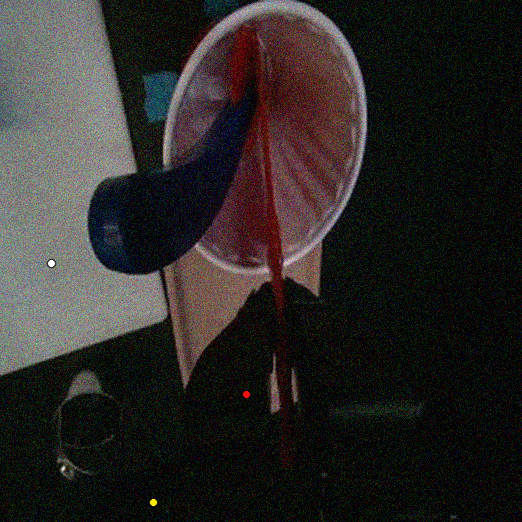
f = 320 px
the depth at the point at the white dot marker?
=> Approximately 24.9 cm.
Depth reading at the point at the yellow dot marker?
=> Approximately 40.8 cm.
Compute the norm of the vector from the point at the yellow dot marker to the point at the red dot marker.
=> Approximately 41.7 cm.
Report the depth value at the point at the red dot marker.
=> Approximately 7.4 cm.
